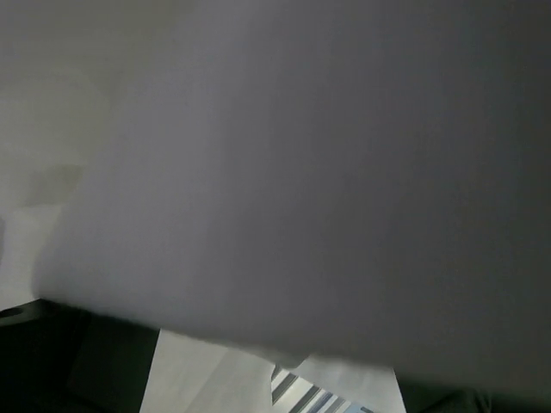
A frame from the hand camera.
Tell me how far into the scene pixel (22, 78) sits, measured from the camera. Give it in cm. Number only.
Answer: 17
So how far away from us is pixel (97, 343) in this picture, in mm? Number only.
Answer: 84
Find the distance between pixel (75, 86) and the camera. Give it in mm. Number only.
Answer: 179
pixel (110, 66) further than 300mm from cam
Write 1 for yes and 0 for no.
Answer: 0
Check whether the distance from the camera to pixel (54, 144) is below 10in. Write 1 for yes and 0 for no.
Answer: 1
